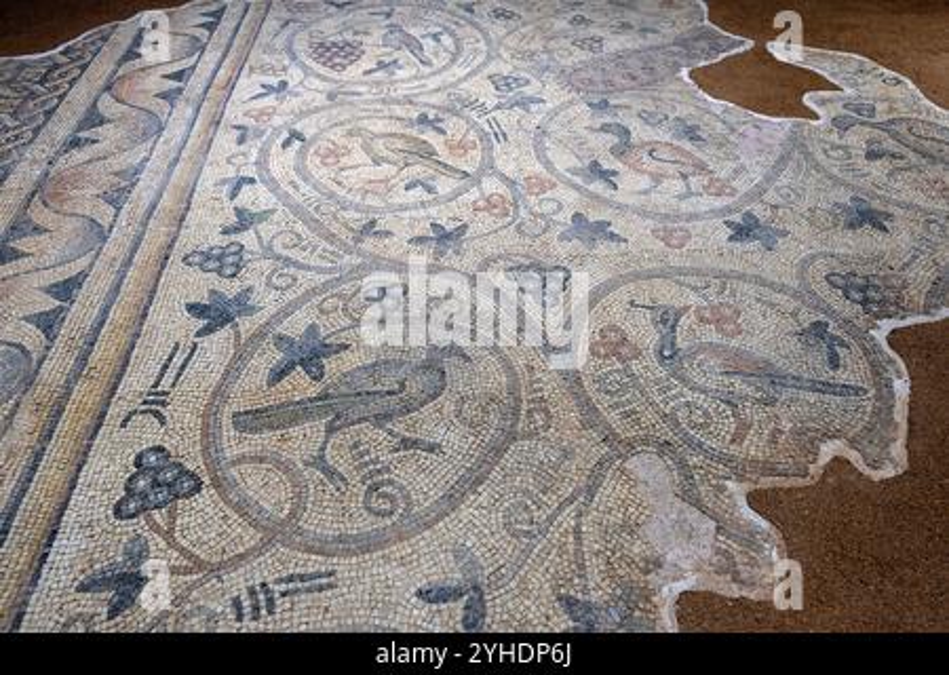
I'm trying to tell which is farther from the camera, the spot at pixel (753,218) or the bird mosaic figure located at (730,368).
Answer: spot at pixel (753,218)
how far away is the circular medallion located at (732,370) from the camera in this shot
Report lengths in m.
Answer: 1.82
From the camera, how far is the spot at pixel (184,471), in m?
Answer: 1.65
So how far away from us is the spot at pixel (36,547) in this picture, in m?
Answer: 1.56
How far away does the spot at pixel (675,505) sit from the point where this was shot, in m?
Answer: 1.62
Estimate the real-world distance between the spot at pixel (675,505) and the bird mosaic figure located at (730,368). Report lengths in m.
Answer: 0.33
